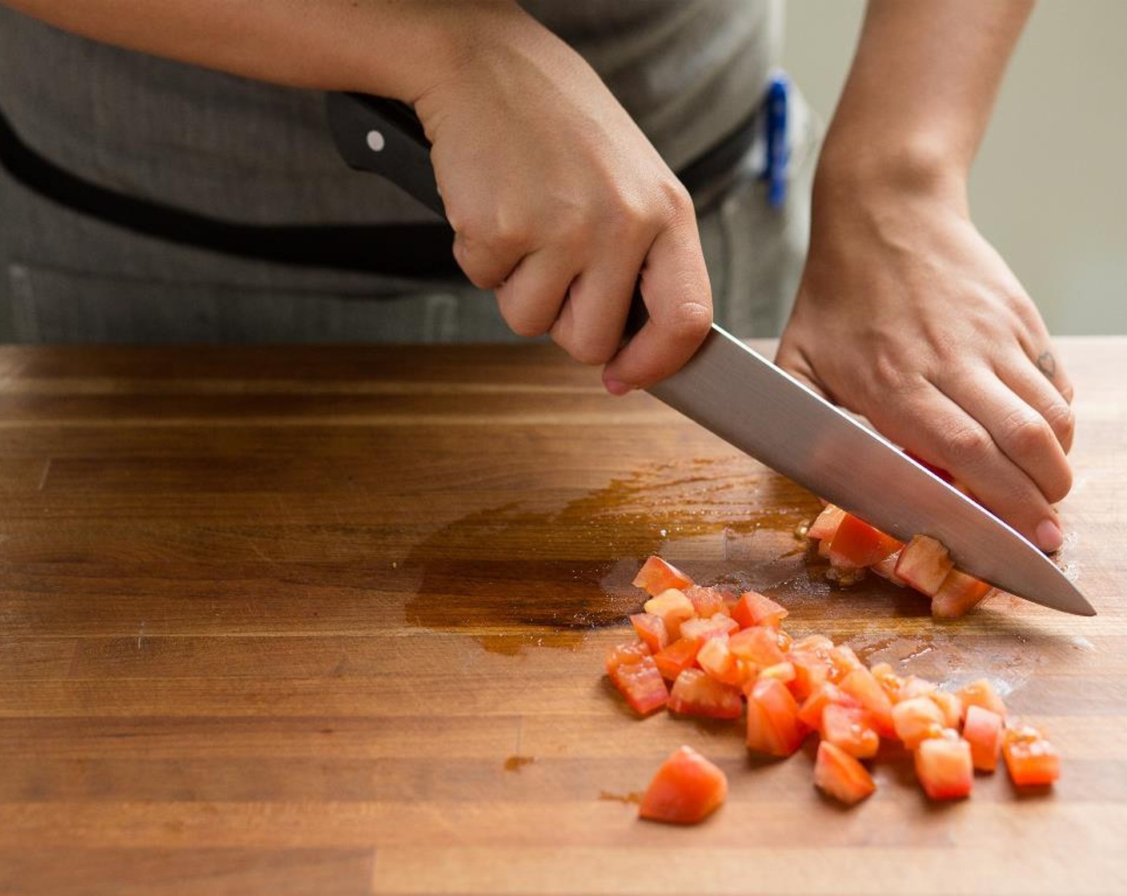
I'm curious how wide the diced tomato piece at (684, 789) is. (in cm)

2.8 centimetres

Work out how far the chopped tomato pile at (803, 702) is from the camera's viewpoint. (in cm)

66.2 centimetres

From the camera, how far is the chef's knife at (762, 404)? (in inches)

28.2 inches

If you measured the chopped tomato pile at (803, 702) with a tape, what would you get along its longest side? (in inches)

6.0 inches

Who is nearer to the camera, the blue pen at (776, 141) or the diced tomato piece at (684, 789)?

The diced tomato piece

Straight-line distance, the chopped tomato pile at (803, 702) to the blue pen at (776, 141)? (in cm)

34.1 centimetres

